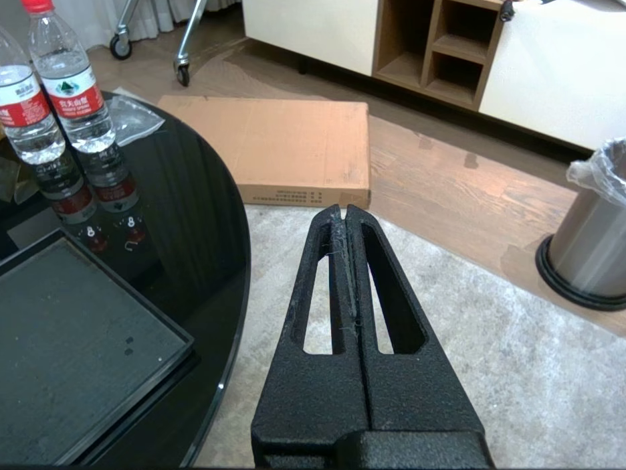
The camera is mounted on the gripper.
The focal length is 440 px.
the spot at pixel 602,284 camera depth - 95.0 centimeters.
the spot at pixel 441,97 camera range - 140.1 centimeters.
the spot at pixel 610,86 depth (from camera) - 108.1 centimeters.
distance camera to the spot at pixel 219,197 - 56.5 centimeters.
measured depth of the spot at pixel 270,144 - 128.9 centimeters.
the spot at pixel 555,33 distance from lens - 108.7 centimeters.
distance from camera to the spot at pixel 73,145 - 64.2 centimeters.
